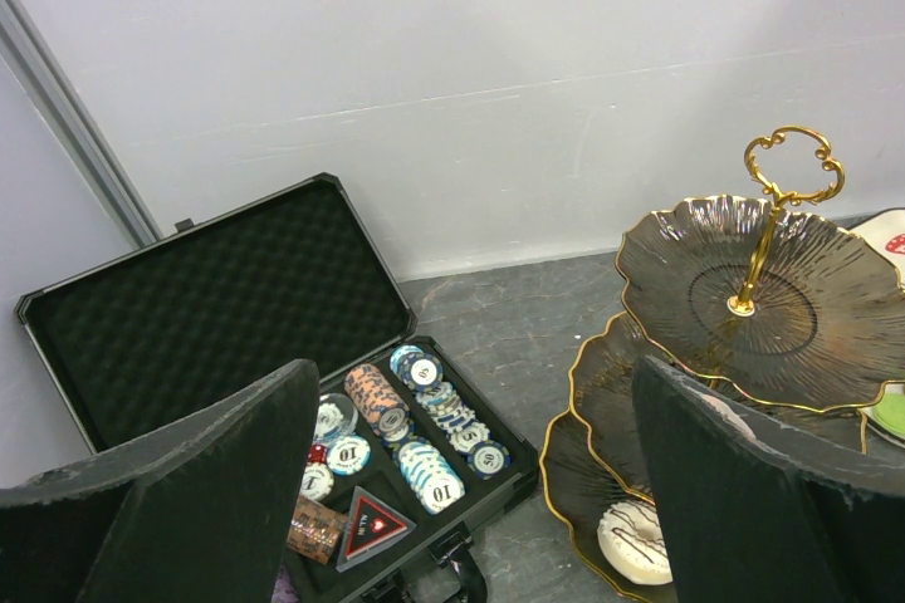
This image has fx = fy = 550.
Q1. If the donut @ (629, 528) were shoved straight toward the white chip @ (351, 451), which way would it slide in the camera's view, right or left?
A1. Left

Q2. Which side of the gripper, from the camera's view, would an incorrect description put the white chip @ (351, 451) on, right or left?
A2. Right

